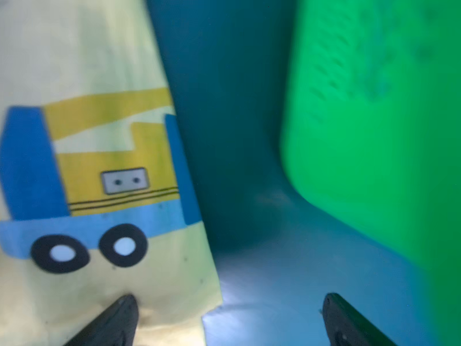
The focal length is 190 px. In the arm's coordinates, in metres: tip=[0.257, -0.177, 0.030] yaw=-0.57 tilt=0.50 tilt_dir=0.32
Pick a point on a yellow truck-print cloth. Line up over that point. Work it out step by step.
Yellow truck-print cloth: at (82, 227)
Spot straight below the gripper: (224, 271)
Error right in the picture: about -0.064 m
Error up in the picture: about 0.031 m
Picture right, in the arm's axes = (cos(yaw), sin(yaw)) = (cos(-0.57), sin(-0.57)) = (0.842, -0.540)
Picture up, in the arm's axes = (-sin(yaw), cos(yaw)) = (0.540, 0.842)
Move = error right * picture right + error up * picture up = -0.064 * (0.842, -0.540) + 0.031 * (0.540, 0.842) = (-0.037, 0.061) m
Goal = tip + move = (0.257, -0.177) + (-0.037, 0.061) = (0.220, -0.116) m
Distance to move = sqrt((-0.037)^2 + 0.061^2) = 0.071 m
Lined up before the move (within 0.02 m)? 0.071 >= 0.02, so no
